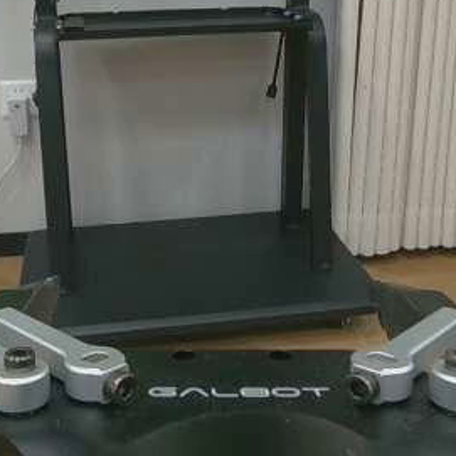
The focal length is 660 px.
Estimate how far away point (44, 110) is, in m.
1.21
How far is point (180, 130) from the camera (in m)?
1.56
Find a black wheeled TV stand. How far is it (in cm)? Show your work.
Location: (265, 270)
Edges: (35, 37), (324, 32)
Span in the image = sqrt((324 - 35)**2 + (37 - 32)**2) = 289 px
Actual span ~ 55.1 cm
Depth = focal length * actual span / span in the image = 660 * 55.1 / 289 = 125.8 cm
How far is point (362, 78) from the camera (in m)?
1.41
